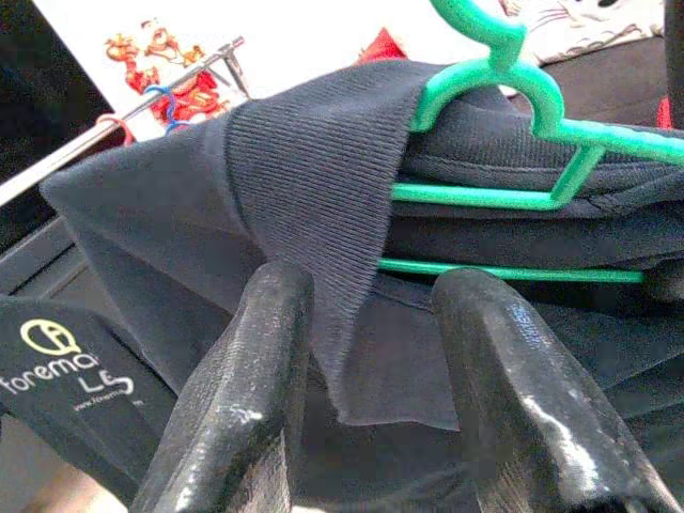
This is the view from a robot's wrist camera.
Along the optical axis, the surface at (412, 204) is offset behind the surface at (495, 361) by 55 millimetres.
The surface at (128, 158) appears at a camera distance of 139 millimetres.
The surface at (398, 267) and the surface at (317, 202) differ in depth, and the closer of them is the surface at (317, 202).
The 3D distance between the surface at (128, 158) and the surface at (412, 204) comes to 93 millimetres.
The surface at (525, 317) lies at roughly 72 millimetres from the camera.
